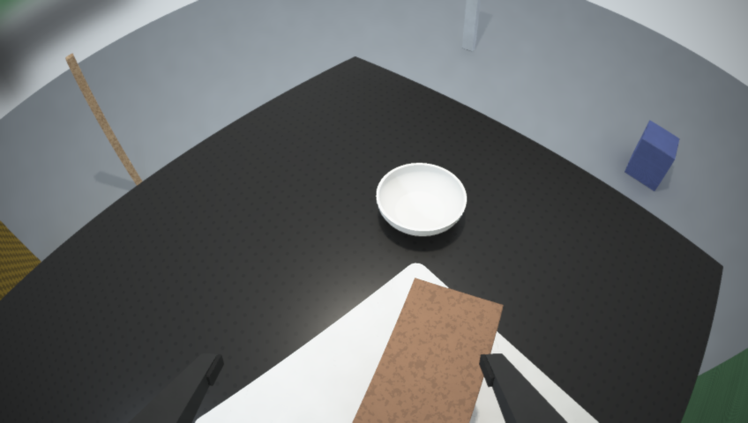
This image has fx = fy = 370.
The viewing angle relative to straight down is 39°.
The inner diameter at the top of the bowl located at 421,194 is 11.8 centimetres.
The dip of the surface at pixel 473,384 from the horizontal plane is 0°.
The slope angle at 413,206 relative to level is 0°.
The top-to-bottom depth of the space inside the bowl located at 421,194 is 3.4 centimetres.
